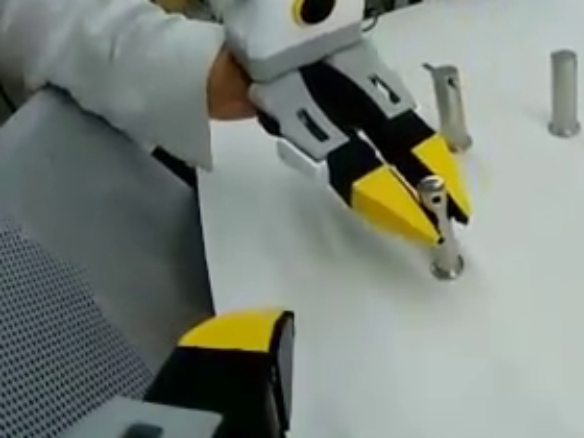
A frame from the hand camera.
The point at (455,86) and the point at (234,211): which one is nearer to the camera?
The point at (455,86)
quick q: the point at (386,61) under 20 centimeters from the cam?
Nope
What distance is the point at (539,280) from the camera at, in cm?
20.7 centimeters
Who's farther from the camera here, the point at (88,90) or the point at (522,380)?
The point at (88,90)
